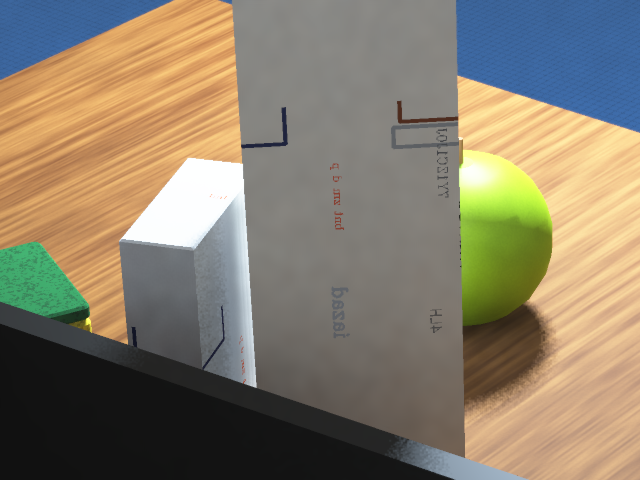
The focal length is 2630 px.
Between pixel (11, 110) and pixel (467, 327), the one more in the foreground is pixel (467, 327).
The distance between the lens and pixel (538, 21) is 2.967 meters.
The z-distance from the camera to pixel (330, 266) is 0.879 meters.
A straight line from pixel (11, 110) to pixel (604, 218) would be 0.291 meters long.
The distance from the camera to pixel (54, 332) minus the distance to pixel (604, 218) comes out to -0.215 meters.
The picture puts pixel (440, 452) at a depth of 0.806 meters.
